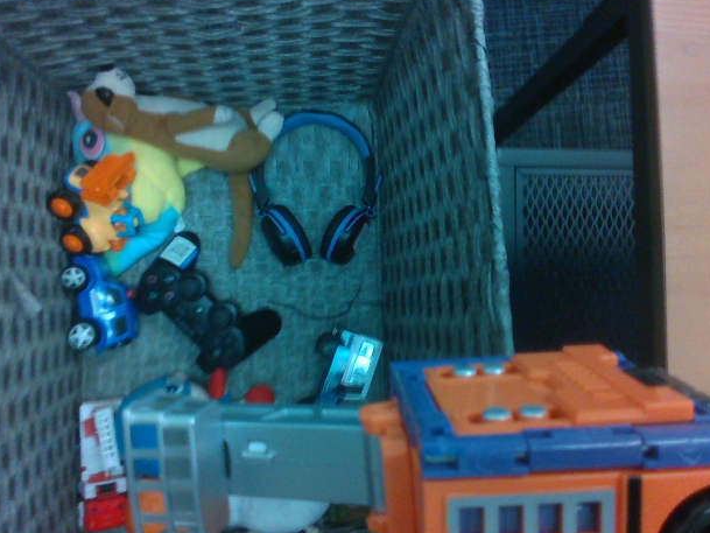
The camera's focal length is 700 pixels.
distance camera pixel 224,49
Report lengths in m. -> 0.608 metres
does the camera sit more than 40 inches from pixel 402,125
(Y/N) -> N
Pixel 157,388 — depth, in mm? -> 708 millimetres
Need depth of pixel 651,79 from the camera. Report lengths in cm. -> 37.2 centimetres
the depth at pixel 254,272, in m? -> 0.750 metres
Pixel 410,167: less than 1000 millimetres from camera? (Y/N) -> Y
